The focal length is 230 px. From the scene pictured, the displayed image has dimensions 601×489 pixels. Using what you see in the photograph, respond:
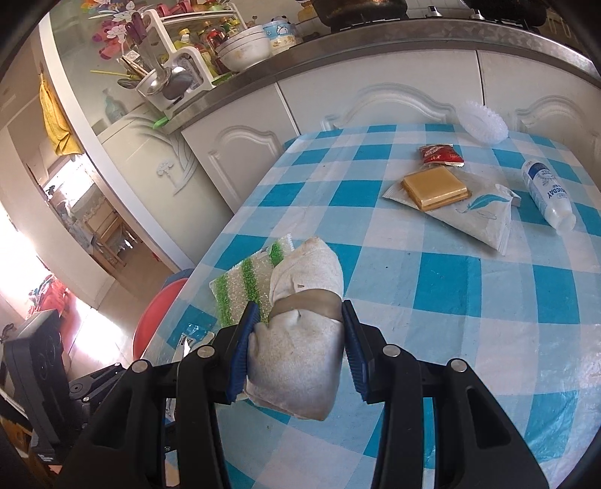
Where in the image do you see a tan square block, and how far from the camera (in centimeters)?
(434, 186), 20.2 centimeters

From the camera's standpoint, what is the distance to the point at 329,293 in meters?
0.110

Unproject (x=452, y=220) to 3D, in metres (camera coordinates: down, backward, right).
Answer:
(-0.026, -0.180, 0.139)

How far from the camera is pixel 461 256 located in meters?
0.166

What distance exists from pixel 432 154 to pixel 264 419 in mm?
325

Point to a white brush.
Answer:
(483,122)

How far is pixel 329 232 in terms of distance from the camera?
243 millimetres

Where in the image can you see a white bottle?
(547, 192)

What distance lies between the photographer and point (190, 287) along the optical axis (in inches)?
10.45

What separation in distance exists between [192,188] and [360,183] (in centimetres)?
71.0

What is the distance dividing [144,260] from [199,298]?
2.168 m

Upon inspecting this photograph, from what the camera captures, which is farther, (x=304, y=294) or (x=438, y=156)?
(x=438, y=156)

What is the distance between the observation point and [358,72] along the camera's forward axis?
1.088 feet

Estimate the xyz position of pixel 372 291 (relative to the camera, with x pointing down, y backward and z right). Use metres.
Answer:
(0.035, -0.180, 0.057)

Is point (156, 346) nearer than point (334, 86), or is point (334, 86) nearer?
point (156, 346)

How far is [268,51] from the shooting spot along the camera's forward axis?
40.3 centimetres

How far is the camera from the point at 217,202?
0.885 m

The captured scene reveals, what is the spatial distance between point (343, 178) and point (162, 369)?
0.977 ft

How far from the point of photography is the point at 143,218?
1.972 ft

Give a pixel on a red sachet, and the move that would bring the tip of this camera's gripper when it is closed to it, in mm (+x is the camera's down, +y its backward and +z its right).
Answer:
[441, 154], offset (-152, -101, 171)

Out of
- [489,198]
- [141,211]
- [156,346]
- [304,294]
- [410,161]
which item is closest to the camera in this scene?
[304,294]

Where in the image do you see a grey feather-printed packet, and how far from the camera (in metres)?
(485, 214), 0.161 metres
